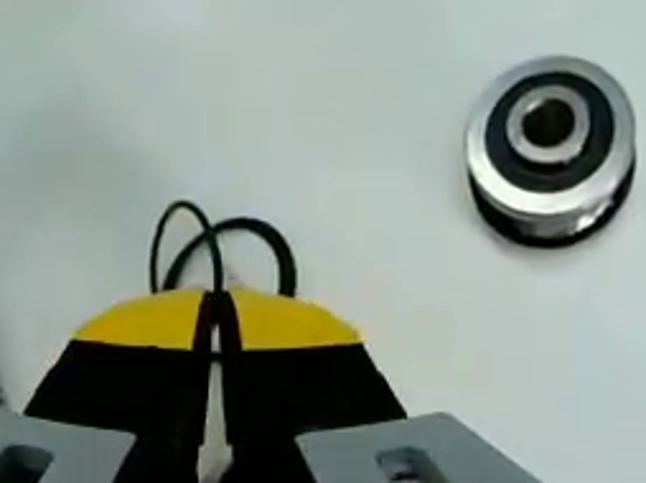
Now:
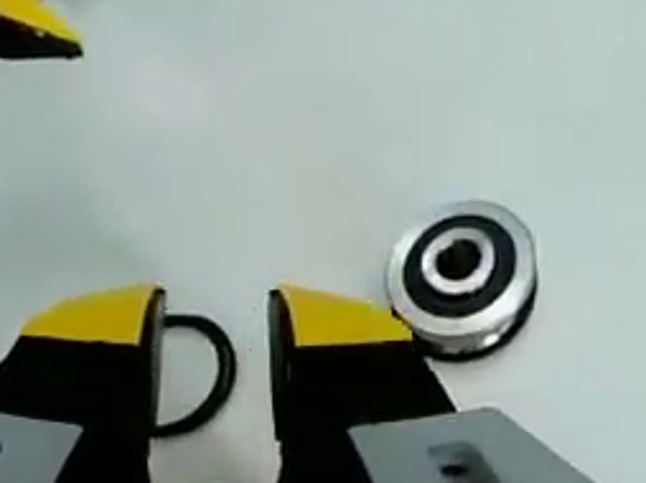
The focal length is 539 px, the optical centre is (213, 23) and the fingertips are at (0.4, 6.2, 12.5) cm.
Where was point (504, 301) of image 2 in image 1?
[602, 174]
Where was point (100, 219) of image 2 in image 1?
[114, 135]
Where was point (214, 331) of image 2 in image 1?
[271, 234]
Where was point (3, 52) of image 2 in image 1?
out of view
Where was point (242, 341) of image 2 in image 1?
[301, 244]
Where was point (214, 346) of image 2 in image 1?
[273, 250]
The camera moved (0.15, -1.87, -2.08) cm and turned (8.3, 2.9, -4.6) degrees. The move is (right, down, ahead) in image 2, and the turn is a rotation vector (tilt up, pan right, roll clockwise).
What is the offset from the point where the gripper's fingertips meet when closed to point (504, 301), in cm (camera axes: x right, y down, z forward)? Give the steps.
Same point in image 1: (602, 174)
Lens distortion: too large to triangulate
Depth by eye ≈ 10.7 cm
Right of the camera ≈ 7.2 cm
Down from the camera ≈ 6.9 cm
From the fingertips = (right, down, depth) − fingertips = (7.2, 6.9, 10.7) − (0.4, 6.2, 12.5) = (6.8, 0.7, -1.8) cm
Between the fingers? no
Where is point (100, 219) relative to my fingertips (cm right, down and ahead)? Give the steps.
Same point in image 1: (114, 135)
Lens distortion: too large to triangulate
Depth by eye ≈ 23.0 cm
Right of the camera ≈ -5.2 cm
Down from the camera ≈ 8.9 cm
From the fingertips = (right, down, depth) − fingertips = (-5.2, 8.9, 23.0) − (0.4, 6.2, 12.5) = (-5.6, 2.7, 10.5) cm
Between the fingers? no
